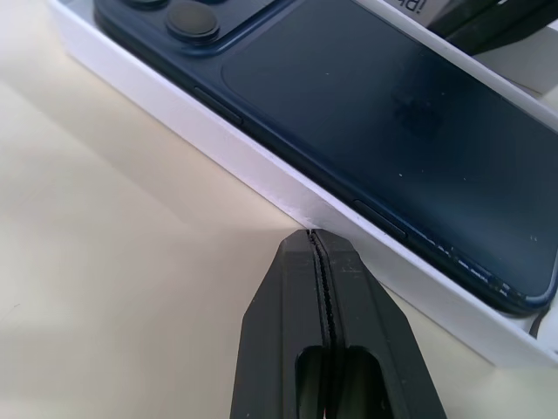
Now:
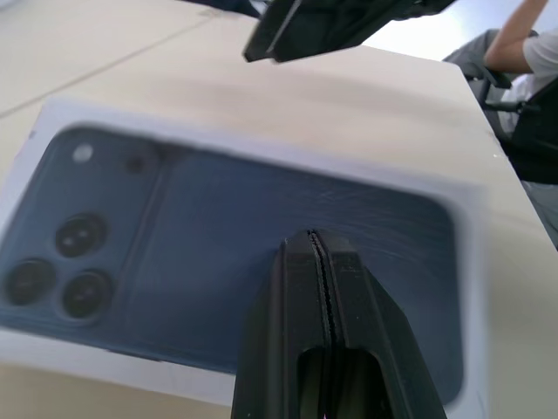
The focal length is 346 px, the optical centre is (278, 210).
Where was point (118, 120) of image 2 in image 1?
out of view
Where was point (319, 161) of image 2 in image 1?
out of view
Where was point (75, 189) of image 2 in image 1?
out of view
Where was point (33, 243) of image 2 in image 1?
out of view
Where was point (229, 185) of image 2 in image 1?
out of view
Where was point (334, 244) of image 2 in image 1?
on the gripper
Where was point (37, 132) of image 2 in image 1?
out of view
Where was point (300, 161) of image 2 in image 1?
out of view
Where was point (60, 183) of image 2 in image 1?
out of view
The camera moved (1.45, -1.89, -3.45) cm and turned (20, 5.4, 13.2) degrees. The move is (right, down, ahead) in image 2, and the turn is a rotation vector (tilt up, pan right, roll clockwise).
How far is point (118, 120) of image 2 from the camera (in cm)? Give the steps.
In image 1: out of view, so can't triangulate
Depth: about 12.1 cm
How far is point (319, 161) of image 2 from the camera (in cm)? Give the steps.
In image 1: out of view, so can't triangulate
Depth: about 12.0 cm
